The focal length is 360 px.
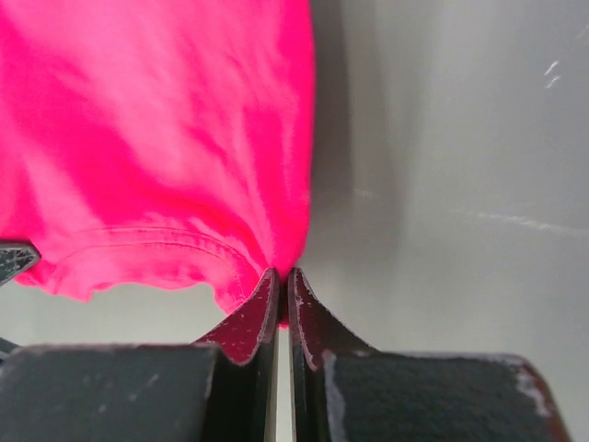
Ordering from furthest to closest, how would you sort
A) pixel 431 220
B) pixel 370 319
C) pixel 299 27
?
pixel 370 319
pixel 431 220
pixel 299 27

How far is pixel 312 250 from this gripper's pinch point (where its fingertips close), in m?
0.045

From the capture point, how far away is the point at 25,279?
0.239 m

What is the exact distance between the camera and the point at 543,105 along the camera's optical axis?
14.1cm

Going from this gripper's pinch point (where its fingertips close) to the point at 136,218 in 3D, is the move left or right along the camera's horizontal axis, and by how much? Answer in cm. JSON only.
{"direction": "left", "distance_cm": 8.0}

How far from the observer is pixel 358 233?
181mm

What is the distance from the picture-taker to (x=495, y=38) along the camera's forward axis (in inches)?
5.58

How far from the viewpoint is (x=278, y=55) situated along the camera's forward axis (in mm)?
147

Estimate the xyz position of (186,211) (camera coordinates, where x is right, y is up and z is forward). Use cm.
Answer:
(-5.4, 0.6, 18.0)

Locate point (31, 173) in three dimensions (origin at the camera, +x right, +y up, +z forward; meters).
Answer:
(-0.147, 0.028, 0.200)

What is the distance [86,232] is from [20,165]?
5.3 centimetres

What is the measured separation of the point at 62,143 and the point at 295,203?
0.136m

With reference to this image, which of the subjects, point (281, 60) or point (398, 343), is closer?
point (281, 60)

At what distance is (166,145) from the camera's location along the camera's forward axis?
0.176m

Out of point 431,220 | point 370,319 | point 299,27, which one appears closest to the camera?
point 299,27

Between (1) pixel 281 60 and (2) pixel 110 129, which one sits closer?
(1) pixel 281 60

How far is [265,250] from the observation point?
6.18 inches

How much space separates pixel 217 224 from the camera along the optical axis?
17.4 cm

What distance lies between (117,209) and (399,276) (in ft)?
0.497

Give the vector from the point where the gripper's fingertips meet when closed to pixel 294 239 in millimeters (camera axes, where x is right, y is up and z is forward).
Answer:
(4, 14, -1)

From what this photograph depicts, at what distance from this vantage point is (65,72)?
0.183 metres

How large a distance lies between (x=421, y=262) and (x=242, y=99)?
0.368ft

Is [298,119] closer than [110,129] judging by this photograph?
Yes

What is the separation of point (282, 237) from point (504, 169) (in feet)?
0.322

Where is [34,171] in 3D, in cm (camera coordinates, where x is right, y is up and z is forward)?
(-14.5, 2.9, 19.8)

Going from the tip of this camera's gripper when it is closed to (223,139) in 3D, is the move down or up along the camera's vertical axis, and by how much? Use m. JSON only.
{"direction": "up", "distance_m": 0.059}

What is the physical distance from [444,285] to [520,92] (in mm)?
89
